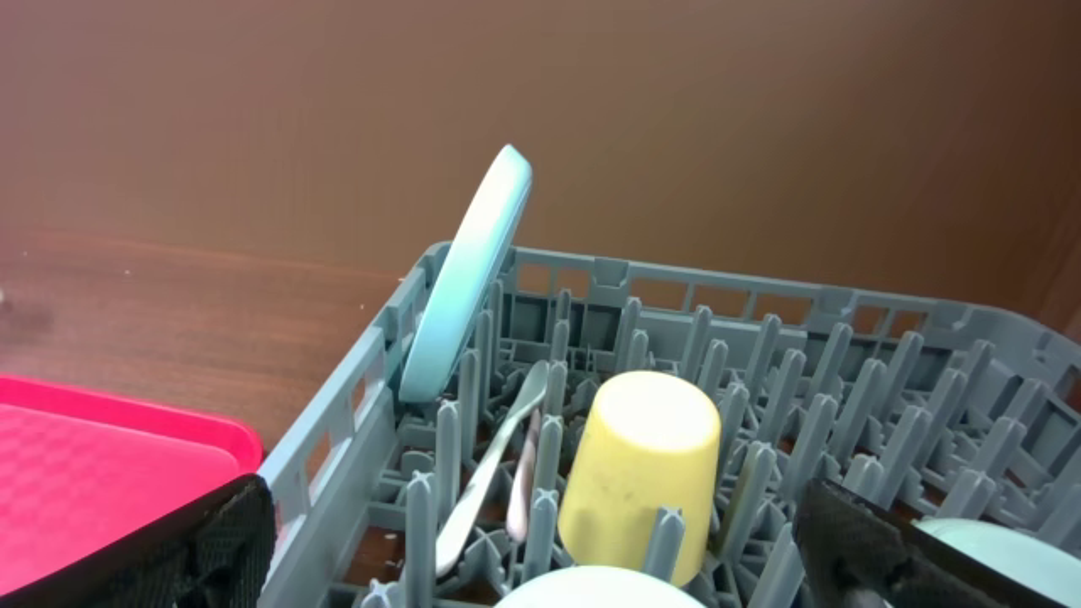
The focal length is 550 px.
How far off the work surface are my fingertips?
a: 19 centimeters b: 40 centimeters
a
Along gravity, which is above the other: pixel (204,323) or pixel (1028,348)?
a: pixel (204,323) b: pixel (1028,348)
b
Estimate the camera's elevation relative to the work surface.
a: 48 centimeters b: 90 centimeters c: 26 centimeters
c
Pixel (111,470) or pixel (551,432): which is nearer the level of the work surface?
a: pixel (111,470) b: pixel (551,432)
a
